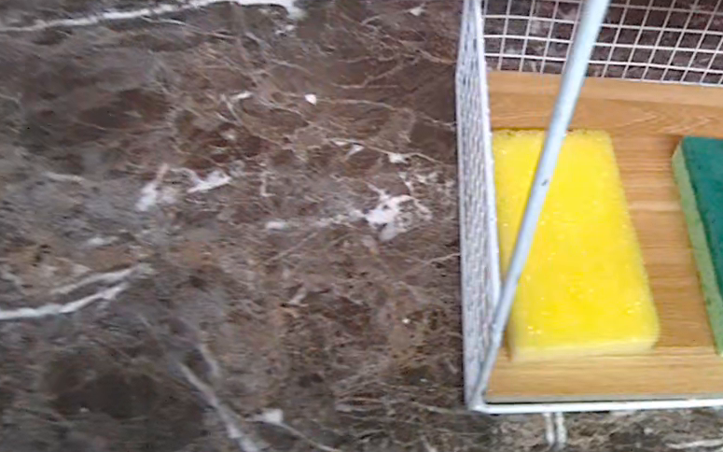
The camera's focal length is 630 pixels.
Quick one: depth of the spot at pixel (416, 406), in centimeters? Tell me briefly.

Maybe 29 centimeters.

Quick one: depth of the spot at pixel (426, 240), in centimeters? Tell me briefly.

About 34 centimeters.

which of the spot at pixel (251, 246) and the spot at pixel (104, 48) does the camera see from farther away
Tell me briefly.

The spot at pixel (104, 48).

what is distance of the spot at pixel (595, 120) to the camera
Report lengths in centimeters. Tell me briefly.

I'd estimate 36 centimeters.

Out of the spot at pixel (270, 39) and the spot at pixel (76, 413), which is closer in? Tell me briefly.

It's the spot at pixel (76, 413).

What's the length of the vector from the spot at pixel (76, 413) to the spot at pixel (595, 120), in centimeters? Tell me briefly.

Around 29 centimeters, point to point.

